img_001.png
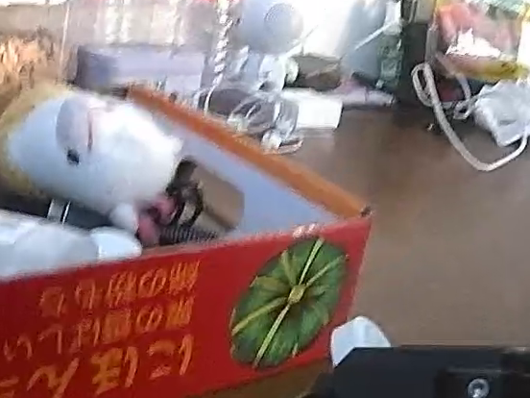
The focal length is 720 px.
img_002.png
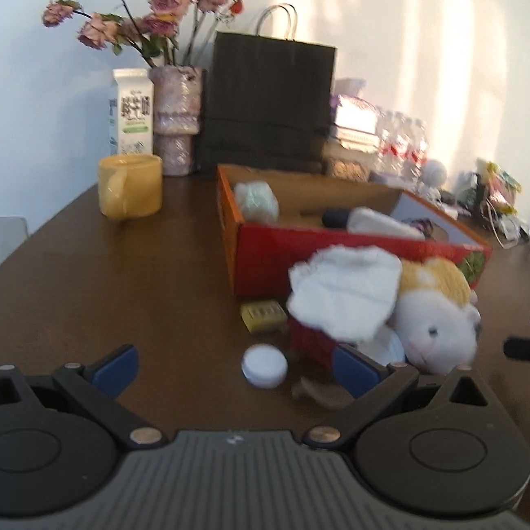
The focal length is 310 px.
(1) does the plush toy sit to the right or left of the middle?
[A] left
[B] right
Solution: B
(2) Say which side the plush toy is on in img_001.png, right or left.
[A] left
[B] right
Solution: A
